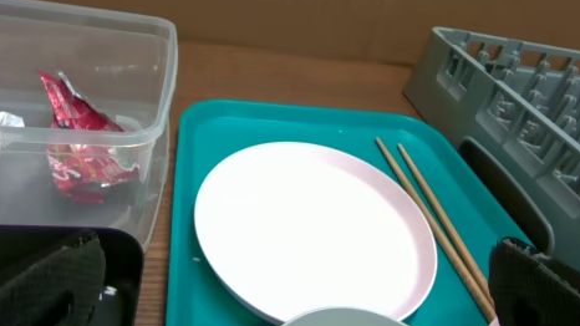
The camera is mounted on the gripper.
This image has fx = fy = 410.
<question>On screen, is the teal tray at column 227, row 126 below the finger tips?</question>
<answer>No.</answer>
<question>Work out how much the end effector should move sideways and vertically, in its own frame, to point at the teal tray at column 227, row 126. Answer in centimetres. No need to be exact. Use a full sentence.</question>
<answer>Move the gripper 8 centimetres to the left and 13 centimetres down.</answer>
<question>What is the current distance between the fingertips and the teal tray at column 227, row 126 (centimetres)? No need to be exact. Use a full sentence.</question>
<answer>Measured at the fingertips, my distance to the teal tray at column 227, row 126 is 34 centimetres.</answer>
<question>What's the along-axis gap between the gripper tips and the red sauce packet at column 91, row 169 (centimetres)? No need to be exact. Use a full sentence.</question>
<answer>Along where the gripper points, the separation between its tips and the red sauce packet at column 91, row 169 is 12 centimetres.</answer>
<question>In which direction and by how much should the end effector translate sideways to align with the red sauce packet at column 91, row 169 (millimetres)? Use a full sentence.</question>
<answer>To line the gripper up with the red sauce packet at column 91, row 169, it needs to move 116 millimetres to the left.</answer>
